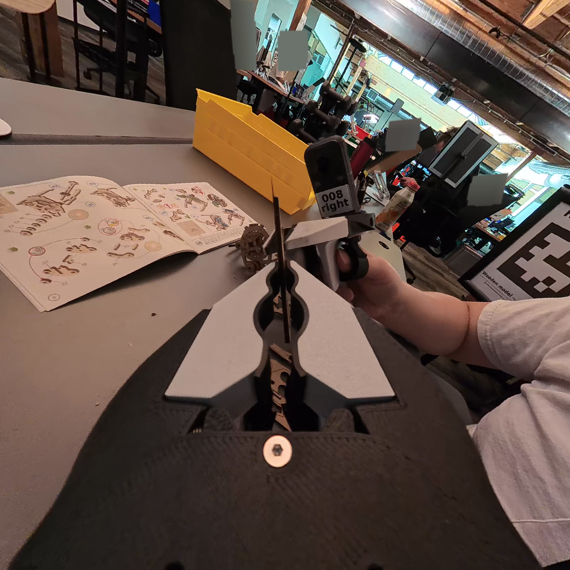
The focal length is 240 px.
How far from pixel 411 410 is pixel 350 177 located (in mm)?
252

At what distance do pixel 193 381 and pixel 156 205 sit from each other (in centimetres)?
31.2

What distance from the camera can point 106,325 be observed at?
184 millimetres

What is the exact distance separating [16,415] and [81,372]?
3.2 cm

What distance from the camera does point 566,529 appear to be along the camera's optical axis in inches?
7.14

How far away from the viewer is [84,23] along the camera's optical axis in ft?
11.120

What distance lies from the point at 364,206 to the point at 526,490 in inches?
40.05

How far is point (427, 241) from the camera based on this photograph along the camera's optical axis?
205.9cm

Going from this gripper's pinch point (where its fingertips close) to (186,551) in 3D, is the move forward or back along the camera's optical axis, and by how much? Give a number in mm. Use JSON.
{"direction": "back", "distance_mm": 114}

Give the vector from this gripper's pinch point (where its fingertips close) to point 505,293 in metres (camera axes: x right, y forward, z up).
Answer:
(0.595, 0.493, -0.037)

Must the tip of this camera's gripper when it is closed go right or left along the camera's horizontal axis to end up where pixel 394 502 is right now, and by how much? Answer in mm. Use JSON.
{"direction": "right", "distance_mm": 20}

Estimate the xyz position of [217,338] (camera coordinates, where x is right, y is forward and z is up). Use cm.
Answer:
(-2.3, 8.3, -1.8)

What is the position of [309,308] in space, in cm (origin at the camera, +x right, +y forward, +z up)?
(1.0, 9.6, -0.9)

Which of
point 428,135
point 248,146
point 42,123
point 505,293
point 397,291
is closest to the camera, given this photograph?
point 397,291

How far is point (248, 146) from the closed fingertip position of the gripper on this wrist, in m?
0.410

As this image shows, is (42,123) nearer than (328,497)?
No

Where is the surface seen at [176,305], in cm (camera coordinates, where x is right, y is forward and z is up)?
(-10.3, 22.7, -1.9)

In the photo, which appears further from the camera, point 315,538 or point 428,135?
point 428,135

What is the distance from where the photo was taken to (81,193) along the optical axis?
24.6 centimetres

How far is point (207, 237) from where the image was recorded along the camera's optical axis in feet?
1.042

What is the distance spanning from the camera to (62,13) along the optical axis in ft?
10.493

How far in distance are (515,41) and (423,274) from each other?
4269mm

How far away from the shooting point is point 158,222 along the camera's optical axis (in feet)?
0.910

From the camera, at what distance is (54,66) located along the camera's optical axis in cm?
200.8

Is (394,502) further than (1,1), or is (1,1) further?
(1,1)

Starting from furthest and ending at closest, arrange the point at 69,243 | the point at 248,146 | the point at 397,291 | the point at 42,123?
the point at 248,146 > the point at 42,123 > the point at 397,291 > the point at 69,243

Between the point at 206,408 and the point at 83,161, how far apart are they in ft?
1.301
